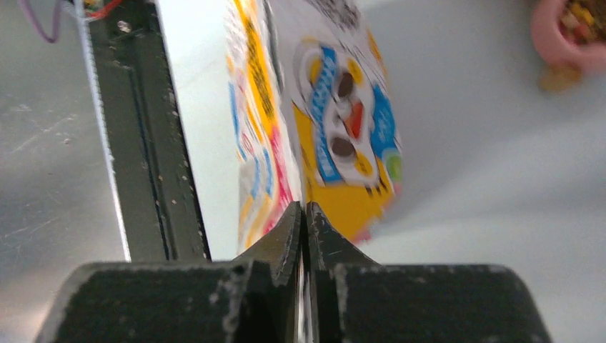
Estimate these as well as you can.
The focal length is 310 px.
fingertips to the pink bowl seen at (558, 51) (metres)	0.371
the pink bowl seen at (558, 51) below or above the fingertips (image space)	above
